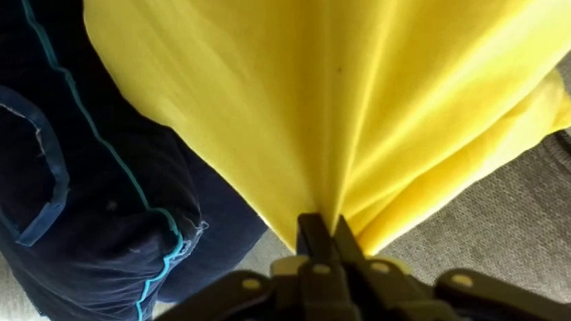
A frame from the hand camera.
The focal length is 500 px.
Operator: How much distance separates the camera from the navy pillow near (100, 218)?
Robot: around 37.4 cm
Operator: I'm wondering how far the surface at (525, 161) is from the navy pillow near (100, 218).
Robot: around 34.8 cm
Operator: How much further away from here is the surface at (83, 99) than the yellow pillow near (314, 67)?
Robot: around 26.0 cm
